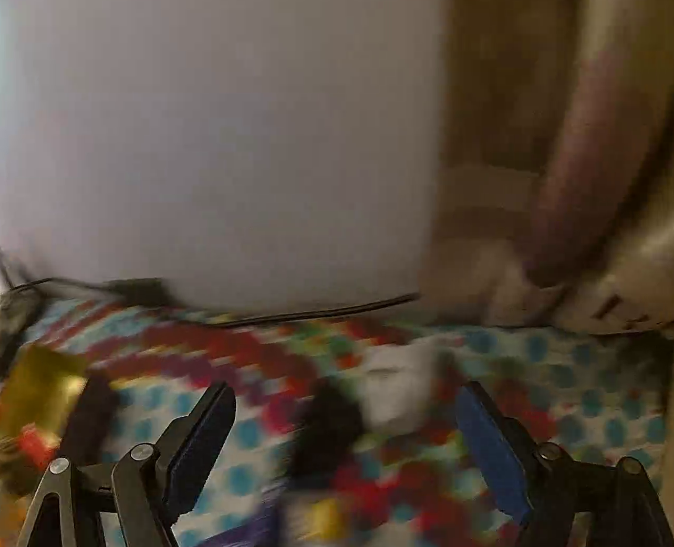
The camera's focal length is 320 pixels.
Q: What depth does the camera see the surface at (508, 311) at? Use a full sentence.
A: The distance between the lens and the surface at (508, 311) is 210 mm.
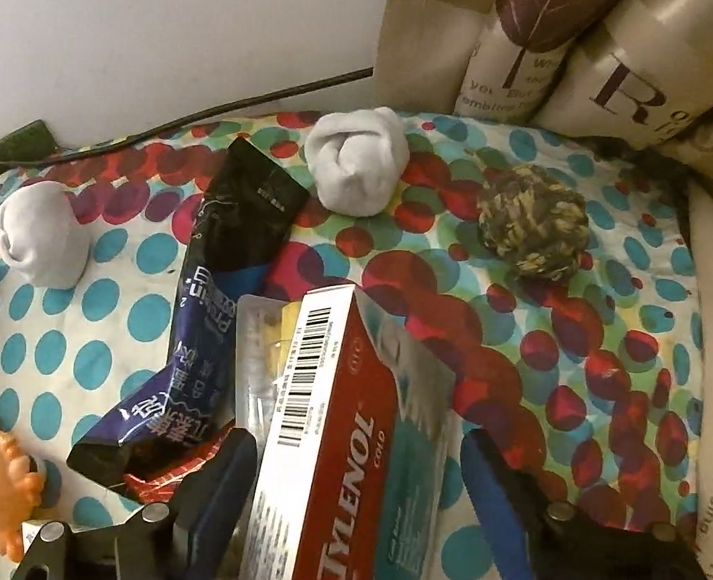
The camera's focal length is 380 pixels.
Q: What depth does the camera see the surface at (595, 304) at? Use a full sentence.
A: The distance between the lens and the surface at (595, 304) is 175 mm.
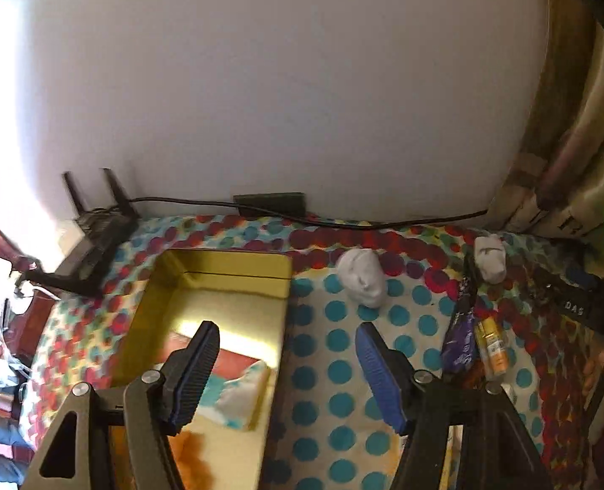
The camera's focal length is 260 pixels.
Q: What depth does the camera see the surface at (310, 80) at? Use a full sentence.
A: The distance between the lens and the surface at (310, 80) is 223 mm.
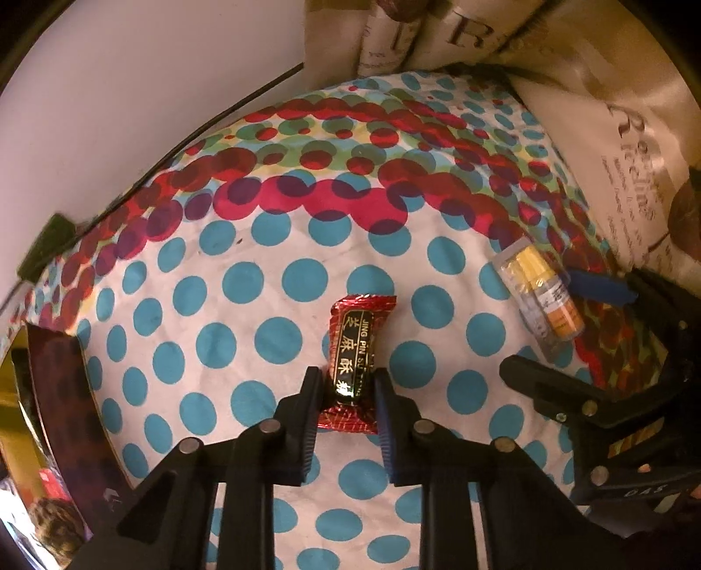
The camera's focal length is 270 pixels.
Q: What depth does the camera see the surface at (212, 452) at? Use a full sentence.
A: The distance between the lens and the surface at (212, 452) is 67 mm.
